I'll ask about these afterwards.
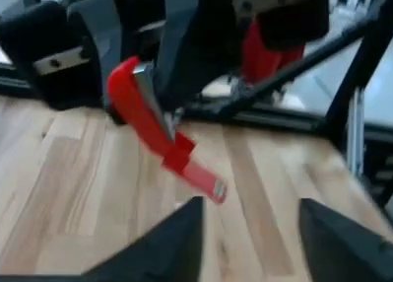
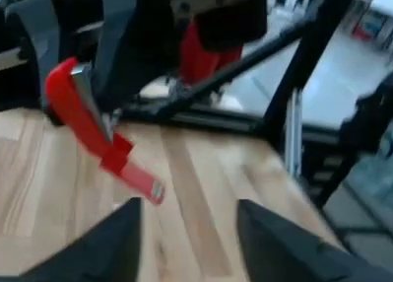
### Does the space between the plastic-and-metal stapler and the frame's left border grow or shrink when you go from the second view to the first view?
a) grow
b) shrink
a

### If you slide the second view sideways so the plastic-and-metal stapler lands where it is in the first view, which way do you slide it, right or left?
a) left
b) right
b

